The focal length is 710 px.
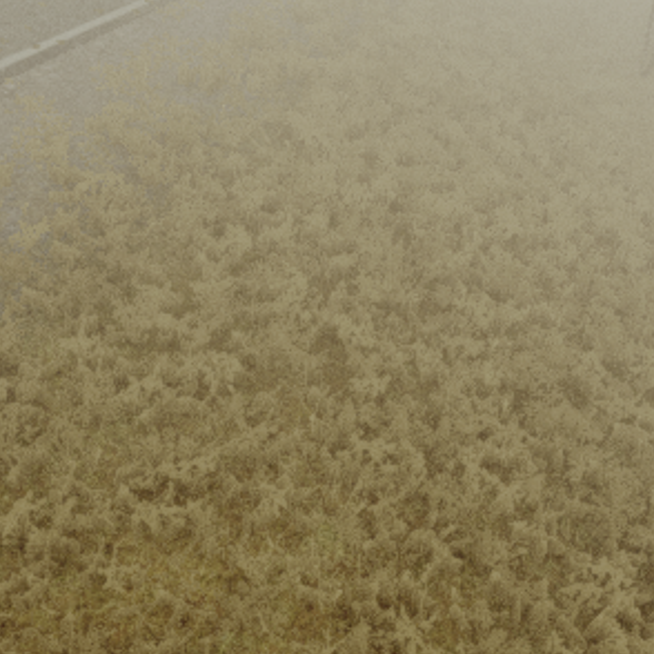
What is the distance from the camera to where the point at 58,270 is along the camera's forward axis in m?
10.0

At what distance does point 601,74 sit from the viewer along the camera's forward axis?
16.4 m

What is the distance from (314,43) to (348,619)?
11.3 m

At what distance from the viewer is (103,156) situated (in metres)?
11.5

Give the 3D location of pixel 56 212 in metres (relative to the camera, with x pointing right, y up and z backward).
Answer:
(-3.70, 1.70, -10.58)

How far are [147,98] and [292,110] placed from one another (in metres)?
2.56

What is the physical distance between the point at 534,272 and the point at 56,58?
9167 millimetres

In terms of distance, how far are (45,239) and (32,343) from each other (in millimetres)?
1636

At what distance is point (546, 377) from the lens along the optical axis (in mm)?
9784

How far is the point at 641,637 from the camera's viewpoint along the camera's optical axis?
7.99 m

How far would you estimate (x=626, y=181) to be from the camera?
13.3m

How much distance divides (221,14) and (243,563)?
11.7 metres

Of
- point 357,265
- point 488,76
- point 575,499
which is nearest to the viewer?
point 575,499

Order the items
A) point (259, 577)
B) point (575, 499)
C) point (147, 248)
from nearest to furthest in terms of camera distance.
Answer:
point (259, 577), point (575, 499), point (147, 248)

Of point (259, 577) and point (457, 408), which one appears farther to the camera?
point (457, 408)

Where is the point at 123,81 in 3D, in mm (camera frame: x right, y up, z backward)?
(-3584, 4447, -12840)

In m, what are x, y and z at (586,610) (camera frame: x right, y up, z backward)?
(2.86, -3.01, -8.10)

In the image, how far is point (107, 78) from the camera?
12783mm

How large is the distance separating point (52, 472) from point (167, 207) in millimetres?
4250

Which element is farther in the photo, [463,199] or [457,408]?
[463,199]

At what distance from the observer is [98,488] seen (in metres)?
8.39

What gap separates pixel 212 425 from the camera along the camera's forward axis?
29.5 ft

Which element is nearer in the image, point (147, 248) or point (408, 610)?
point (408, 610)
